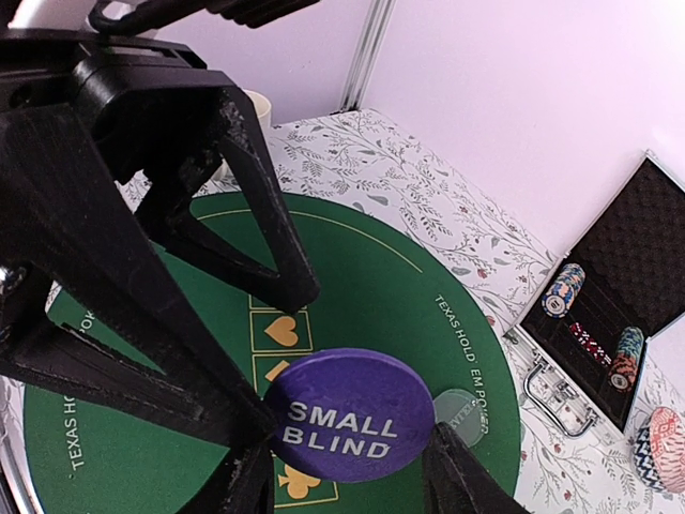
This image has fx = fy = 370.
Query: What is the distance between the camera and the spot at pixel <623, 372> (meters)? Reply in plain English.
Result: The z-distance from the camera to the spot at pixel <623, 372> is 0.354 m.
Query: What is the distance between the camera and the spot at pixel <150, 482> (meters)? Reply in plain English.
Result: The z-distance from the camera to the spot at pixel <150, 482> is 0.211 m.
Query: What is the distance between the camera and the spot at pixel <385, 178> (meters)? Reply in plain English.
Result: The z-distance from the camera to the spot at pixel <385, 178> is 0.541 m.
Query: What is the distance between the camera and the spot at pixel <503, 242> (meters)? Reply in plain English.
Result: The z-distance from the camera to the spot at pixel <503, 242> is 0.518 m.
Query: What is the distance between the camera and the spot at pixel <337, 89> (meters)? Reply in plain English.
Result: The z-distance from the camera to the spot at pixel <337, 89> is 0.684 m.
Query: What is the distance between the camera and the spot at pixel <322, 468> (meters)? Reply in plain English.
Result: The z-distance from the camera to the spot at pixel <322, 468> is 0.093 m.
